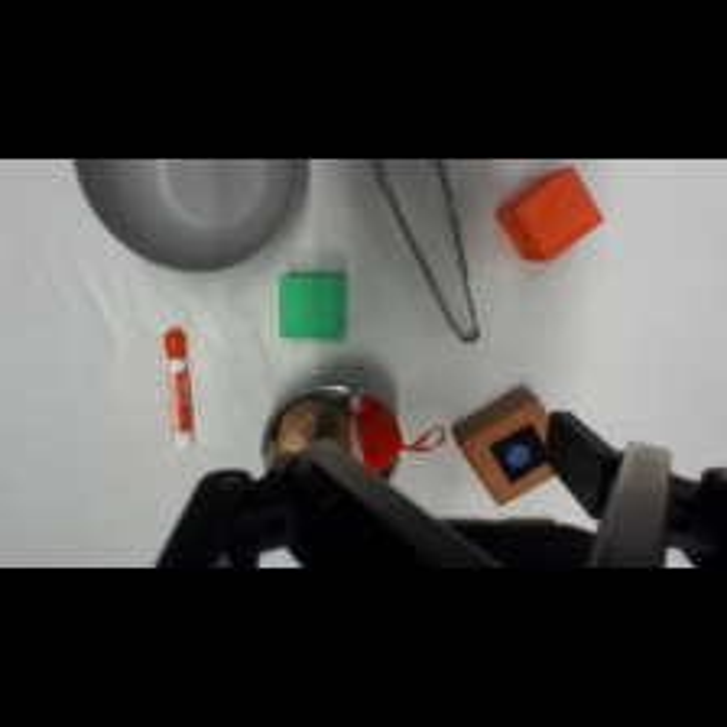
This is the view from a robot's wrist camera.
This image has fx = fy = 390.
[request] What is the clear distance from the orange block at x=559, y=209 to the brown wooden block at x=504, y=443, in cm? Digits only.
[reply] 13.0
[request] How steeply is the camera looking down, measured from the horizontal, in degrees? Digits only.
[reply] 76
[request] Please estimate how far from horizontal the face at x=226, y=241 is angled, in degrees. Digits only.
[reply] 52
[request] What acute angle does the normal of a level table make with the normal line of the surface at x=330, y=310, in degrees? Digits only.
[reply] 1
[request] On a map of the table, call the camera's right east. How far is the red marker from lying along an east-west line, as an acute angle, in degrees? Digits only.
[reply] 88
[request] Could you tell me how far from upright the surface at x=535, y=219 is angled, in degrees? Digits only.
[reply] 86
